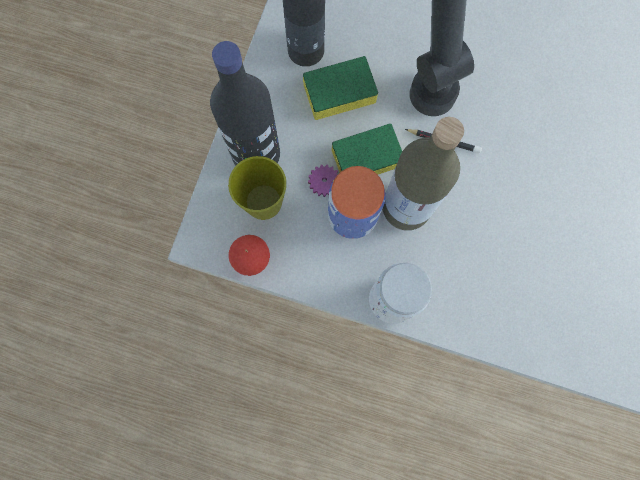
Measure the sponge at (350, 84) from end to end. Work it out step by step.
Actual size ≈ 10.5 cm
Endpoints: (308, 97), (373, 78)
Apparent size = √((373 - 308)² + (97 - 78)²) = 68 px
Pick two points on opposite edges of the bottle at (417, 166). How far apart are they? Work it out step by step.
Actual size ≈ 7.2 cm
Endpoints: (401, 154), (449, 190)
Apparent size = √((449 - 401)² + (190 - 154)²) = 60 px
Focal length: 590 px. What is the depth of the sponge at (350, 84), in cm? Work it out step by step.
Distance from the camera = focal length × actual size / apparent size = 590 × 10.5 / 68 = 91.1 cm
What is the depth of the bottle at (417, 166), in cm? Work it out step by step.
Distance from the camera = focal length × actual size / apparent size = 590 × 7.2 / 60 = 70.8 cm
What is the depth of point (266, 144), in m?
0.807
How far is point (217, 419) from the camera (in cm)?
172.4
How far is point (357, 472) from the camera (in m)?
1.695
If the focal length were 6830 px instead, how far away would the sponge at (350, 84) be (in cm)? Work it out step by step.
Distance from the camera = focal length × actual size / apparent size = 6830 × 10.5 / 68 = 1054.6 cm
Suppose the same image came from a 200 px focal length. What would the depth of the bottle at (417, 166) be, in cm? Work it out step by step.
Distance from the camera = focal length × actual size / apparent size = 200 × 7.2 / 60 = 24.0 cm
